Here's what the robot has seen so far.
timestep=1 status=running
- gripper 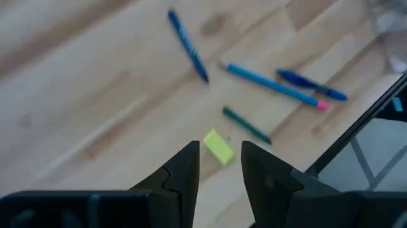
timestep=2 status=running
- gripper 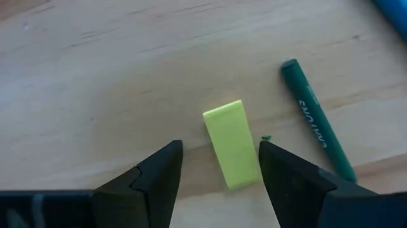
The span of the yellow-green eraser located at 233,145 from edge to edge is 2 centimetres.
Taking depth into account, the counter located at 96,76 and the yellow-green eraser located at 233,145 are 7 centimetres apart.
